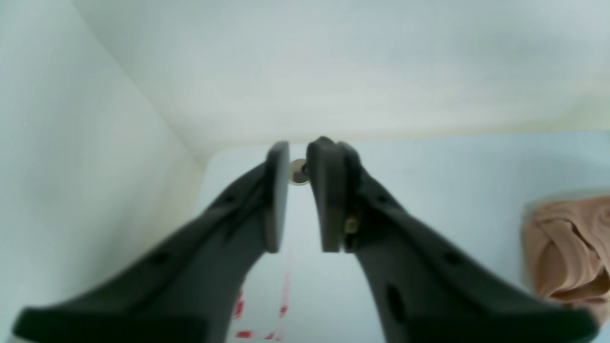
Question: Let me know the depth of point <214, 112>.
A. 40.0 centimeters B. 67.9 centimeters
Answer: B.

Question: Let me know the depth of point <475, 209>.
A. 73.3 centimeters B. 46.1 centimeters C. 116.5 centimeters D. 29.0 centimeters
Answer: B.

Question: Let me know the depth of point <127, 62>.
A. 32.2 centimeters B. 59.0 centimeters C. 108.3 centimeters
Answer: B.

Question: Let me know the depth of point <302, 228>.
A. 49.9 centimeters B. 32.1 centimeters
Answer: A.

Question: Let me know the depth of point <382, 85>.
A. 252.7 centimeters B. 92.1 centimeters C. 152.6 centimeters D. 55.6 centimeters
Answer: D.

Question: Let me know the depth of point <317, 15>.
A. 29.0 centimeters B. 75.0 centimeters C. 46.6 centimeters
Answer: C.

